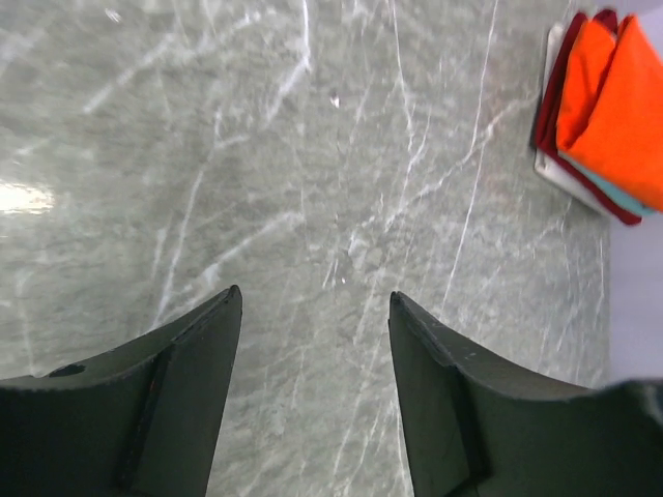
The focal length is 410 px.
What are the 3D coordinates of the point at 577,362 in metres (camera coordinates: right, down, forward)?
(0.392, 0.177, 0.636)

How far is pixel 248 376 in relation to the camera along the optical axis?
1.022 feet

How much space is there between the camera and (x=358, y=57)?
374 millimetres

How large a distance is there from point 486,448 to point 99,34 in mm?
304

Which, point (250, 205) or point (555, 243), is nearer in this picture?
point (250, 205)

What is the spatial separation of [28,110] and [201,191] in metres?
0.108

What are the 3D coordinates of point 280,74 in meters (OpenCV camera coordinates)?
(-0.040, -0.143, 0.326)

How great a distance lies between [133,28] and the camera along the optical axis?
0.863ft

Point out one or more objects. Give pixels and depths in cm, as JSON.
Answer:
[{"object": "orange t-shirt", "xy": [611, 94], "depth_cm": 48.6}]

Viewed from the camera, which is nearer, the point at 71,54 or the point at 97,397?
the point at 97,397

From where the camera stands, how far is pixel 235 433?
306 millimetres

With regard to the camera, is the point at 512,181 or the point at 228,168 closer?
the point at 228,168

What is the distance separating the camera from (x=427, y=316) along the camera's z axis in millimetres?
115

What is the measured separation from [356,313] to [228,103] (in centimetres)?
20.8

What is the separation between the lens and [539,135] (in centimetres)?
53.4

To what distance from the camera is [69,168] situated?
0.799 ft

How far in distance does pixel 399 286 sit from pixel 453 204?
0.121m

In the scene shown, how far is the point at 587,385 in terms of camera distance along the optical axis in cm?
65.9
